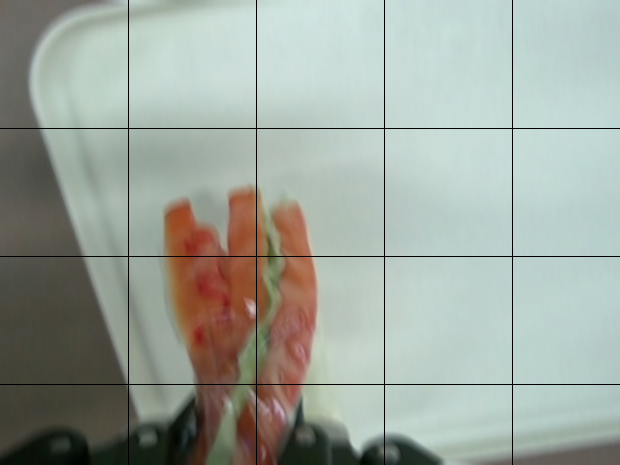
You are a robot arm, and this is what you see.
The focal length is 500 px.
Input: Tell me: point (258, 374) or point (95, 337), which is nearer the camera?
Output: point (258, 374)
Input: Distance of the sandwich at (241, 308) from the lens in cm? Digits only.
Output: 13.7
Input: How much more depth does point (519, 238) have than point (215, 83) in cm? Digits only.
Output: 3.5
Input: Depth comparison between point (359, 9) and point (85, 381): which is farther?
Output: point (85, 381)
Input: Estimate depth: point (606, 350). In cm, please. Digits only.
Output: 28.6
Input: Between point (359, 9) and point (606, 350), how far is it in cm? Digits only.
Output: 23.0
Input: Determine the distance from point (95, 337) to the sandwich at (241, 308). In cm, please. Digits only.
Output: 16.7
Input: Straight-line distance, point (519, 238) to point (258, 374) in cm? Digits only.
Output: 18.5
